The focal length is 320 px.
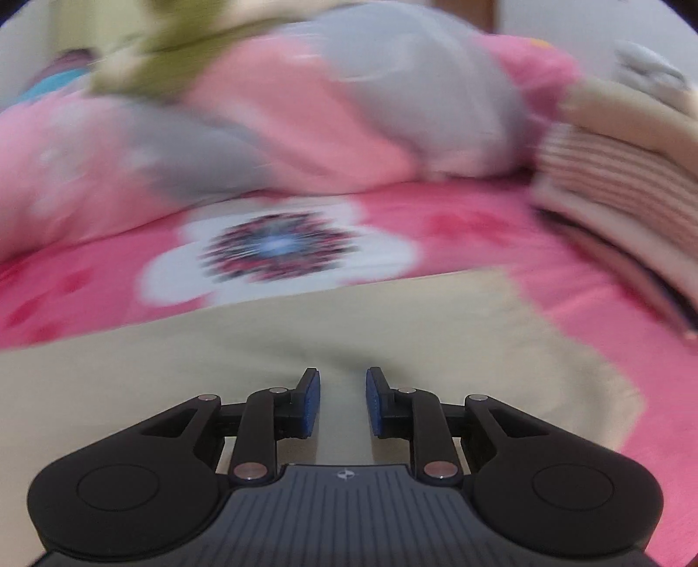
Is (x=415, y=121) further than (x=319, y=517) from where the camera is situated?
Yes

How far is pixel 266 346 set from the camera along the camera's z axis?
0.19m

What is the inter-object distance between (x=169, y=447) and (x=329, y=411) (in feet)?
0.28

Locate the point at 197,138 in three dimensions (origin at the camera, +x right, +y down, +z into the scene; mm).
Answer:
(-160, -174, 294)

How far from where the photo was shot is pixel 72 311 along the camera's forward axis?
0.724 feet

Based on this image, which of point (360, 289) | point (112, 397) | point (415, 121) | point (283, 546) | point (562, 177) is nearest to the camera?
point (283, 546)

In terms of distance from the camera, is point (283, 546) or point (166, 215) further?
point (166, 215)

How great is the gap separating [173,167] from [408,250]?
263 millimetres

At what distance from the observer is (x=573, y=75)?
35.8 cm

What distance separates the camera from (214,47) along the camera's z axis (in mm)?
249

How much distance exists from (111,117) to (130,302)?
0.23 m

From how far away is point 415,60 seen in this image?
295mm

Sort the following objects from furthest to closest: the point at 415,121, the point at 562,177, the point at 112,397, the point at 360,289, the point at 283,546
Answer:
the point at 415,121 > the point at 562,177 > the point at 360,289 > the point at 112,397 > the point at 283,546

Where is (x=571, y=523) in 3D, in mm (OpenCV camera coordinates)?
(39, 39, 37)

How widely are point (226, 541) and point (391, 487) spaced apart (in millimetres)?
32

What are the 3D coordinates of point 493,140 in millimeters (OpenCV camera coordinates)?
(204, -222, 383)

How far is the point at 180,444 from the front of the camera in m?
0.06

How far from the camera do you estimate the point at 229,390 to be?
0.515ft

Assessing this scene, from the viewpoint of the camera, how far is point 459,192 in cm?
41.2

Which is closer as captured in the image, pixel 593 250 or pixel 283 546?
pixel 283 546

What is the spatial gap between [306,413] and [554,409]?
0.433 ft

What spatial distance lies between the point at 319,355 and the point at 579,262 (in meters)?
0.30

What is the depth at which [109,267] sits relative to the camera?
274mm
